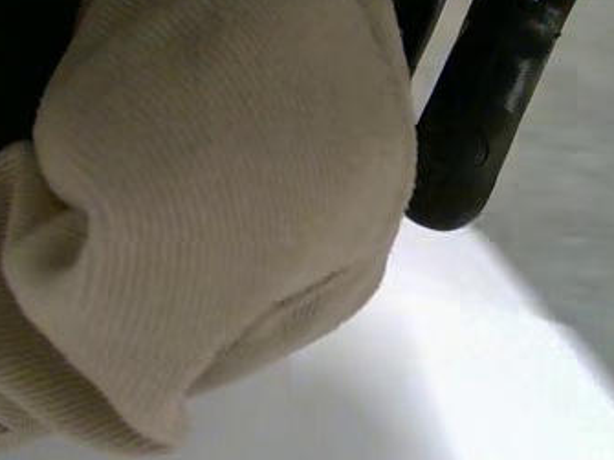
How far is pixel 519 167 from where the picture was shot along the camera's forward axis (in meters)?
0.502

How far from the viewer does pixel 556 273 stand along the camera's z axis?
1.731 feet

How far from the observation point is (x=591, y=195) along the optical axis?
1.671 ft

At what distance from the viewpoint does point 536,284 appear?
53.0 cm

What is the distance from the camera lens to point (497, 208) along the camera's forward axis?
0.511 meters

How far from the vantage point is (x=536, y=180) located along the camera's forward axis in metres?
0.505
